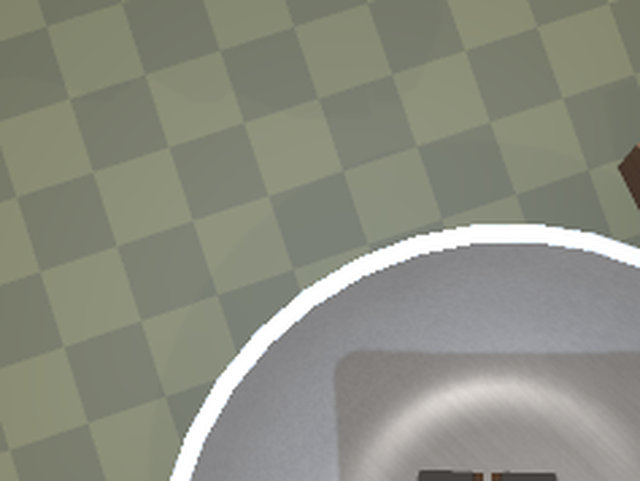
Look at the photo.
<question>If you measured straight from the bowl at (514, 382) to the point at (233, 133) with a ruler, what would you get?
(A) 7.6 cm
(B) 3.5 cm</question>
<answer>A</answer>
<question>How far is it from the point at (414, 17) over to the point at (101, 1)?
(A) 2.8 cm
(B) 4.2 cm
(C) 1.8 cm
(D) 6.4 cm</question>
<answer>D</answer>
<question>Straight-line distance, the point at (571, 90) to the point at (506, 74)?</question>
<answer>1.4 cm</answer>
